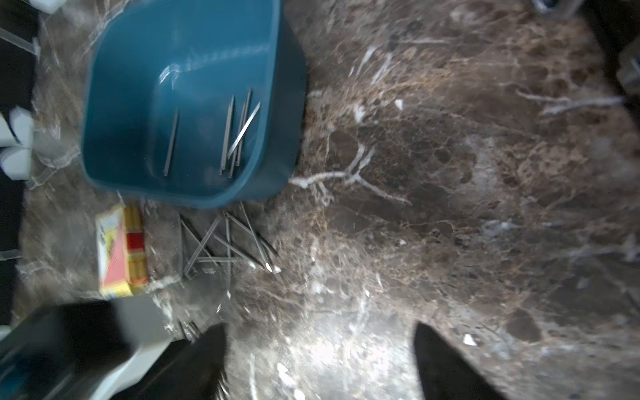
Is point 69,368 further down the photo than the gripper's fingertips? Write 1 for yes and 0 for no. 1.
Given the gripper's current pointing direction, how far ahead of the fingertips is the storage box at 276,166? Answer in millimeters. Around 99 millimeters forward.
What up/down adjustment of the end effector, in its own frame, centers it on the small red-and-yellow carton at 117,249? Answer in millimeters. The up/down move of the end effector in its own frame that lines it up with the small red-and-yellow carton at 117,249 is 84 millimeters down.
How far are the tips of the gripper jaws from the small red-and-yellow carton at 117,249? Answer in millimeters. Around 312 millimeters to the small red-and-yellow carton at 117,249.
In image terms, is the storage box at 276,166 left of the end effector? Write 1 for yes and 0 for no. 1
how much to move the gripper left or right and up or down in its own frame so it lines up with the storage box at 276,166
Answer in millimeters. The alignment correction needed for the storage box at 276,166 in the gripper frame is 31 millimeters left and 37 millimeters up.
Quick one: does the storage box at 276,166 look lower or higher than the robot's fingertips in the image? The storage box at 276,166 is higher in the image.
